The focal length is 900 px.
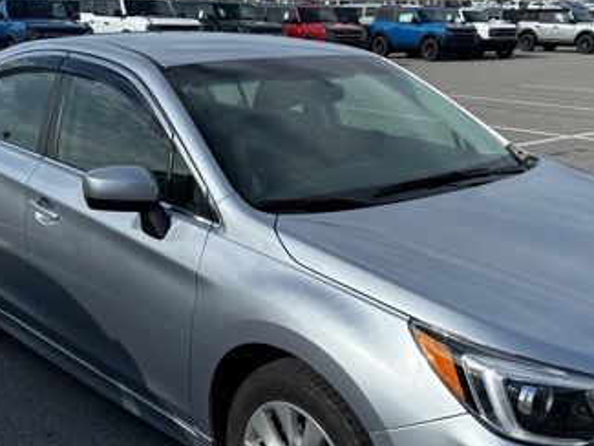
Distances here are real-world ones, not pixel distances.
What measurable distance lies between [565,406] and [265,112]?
69.2 inches

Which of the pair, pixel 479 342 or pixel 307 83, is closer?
pixel 479 342

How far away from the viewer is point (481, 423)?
2.20 meters

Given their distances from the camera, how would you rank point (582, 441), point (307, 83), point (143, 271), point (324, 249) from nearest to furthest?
point (582, 441), point (324, 249), point (143, 271), point (307, 83)

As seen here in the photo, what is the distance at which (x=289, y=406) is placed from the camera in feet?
8.66

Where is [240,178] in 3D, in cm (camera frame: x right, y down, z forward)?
(-19, -15, 309)

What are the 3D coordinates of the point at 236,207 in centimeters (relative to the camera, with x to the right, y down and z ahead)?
(-20, -5, 296)

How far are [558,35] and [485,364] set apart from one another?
35.9 meters

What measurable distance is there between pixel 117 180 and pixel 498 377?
4.77ft

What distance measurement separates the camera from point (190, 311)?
9.77ft

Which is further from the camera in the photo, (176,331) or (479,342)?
(176,331)

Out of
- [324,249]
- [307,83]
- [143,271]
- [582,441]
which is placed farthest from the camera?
[307,83]

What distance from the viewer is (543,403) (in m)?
2.20

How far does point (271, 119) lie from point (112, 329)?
100 cm

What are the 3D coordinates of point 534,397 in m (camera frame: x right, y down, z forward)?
(0.59, 0.43, 2.20)

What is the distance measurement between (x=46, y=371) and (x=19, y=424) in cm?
56

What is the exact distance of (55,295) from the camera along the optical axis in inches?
148

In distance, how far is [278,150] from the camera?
3315 mm

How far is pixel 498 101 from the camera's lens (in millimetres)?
16934

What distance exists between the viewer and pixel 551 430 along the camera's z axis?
86.2 inches

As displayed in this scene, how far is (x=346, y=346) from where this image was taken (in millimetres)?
2428

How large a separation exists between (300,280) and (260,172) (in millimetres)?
652

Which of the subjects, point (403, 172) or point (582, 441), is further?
point (403, 172)
